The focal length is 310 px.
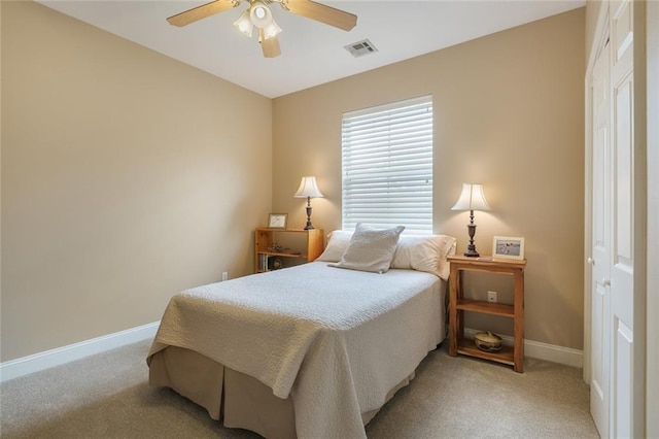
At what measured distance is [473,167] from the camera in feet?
9.35

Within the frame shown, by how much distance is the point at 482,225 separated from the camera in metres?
2.80

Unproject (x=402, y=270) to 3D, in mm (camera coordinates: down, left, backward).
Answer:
(453, -646, -2760)

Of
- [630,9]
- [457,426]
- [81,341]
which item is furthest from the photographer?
[81,341]

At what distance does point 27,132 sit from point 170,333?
73.2 inches

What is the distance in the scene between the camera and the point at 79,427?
1.71m

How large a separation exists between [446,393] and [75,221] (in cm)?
309

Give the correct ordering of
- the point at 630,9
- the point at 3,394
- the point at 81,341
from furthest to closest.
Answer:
the point at 81,341 → the point at 3,394 → the point at 630,9

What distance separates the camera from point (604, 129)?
1585 millimetres

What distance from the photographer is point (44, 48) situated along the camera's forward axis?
2357 millimetres

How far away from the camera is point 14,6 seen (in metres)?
2.21

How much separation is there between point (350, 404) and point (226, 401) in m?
0.75

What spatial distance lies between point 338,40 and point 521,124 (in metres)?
1.76

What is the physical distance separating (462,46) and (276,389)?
125 inches

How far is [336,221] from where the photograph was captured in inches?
147

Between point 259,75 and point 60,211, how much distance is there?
2.35 m

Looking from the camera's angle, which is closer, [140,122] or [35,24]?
[35,24]

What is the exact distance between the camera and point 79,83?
8.30ft

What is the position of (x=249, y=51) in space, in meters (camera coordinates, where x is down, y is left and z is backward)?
(-1.64, 0.78, -3.02)

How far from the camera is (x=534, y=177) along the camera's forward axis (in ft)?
8.42

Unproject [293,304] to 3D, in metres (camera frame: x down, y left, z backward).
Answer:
(0.46, 0.19, -1.69)

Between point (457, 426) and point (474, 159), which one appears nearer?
point (457, 426)

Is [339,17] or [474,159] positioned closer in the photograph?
[339,17]
